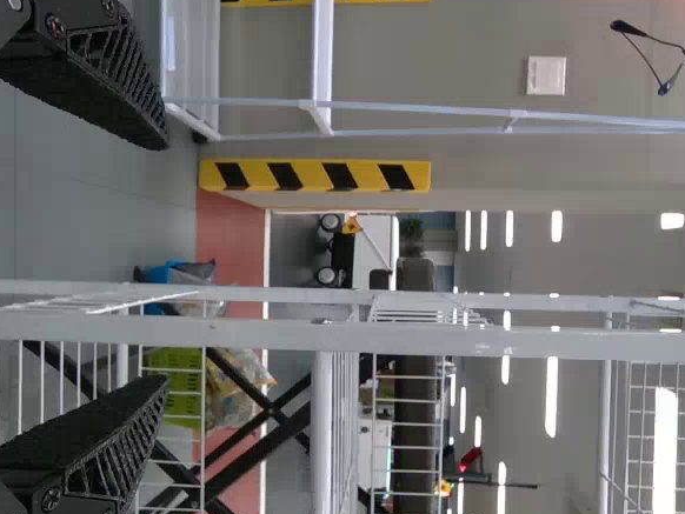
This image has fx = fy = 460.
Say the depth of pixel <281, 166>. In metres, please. 1.576 metres.
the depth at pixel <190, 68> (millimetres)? 1370 millimetres.
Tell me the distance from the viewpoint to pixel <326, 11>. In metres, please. 1.465 metres.
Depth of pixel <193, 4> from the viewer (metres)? 1.381 metres.
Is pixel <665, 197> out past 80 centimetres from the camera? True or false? True.
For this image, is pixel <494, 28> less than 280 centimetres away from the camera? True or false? True.
